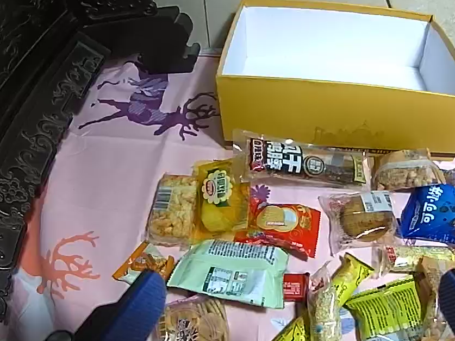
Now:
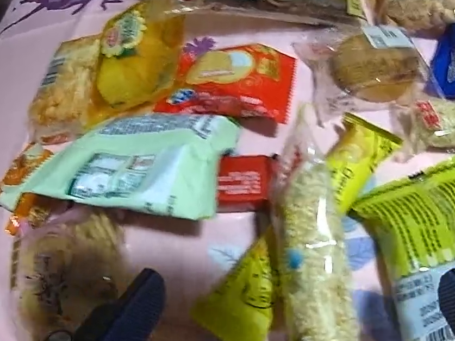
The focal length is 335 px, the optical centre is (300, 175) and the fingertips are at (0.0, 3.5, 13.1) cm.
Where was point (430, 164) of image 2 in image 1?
[389, 281]
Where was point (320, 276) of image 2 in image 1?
[328, 335]
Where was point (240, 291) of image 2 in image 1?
out of view
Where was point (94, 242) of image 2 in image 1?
[213, 314]
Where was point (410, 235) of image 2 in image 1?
[372, 319]
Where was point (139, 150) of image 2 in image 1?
[238, 268]
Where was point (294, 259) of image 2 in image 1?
[318, 328]
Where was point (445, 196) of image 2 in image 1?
[394, 300]
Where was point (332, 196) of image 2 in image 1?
[337, 302]
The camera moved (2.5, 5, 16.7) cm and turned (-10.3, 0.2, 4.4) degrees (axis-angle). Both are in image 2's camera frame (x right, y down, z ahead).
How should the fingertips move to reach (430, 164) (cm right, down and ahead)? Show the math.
Match in image 1: (389, 281)
Lens distortion: too large to triangulate
Estimated depth: about 19.1 cm
Right of the camera: about 7.8 cm
Down from the camera: about -0.7 cm
Offset = (right, down, depth) - fingertips = (7.8, -0.7, 19.1) - (0.0, 3.5, 13.1) = (7.8, -4.2, 6.0) cm
If I closed now, would that point be between the fingertips? no
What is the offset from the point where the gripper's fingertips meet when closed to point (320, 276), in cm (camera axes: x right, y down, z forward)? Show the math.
Match in image 1: (328, 335)
Lens distortion: too large to triangulate
Estimated depth: about 12.1 cm
Right of the camera = (x - centre x) * depth / focal length = (320 - 300) * 12.1 / 335 = 0.7 cm
Down from the camera = (y - centre y) * depth / focal length = (276 - 175) * 12.1 / 335 = 3.6 cm
Offset = (right, down, depth) - fingertips = (0.7, 3.6, 12.1) - (0.0, 3.5, 13.1) = (0.7, 0.1, -1.0) cm
If I closed now, would that point be between the fingertips? yes
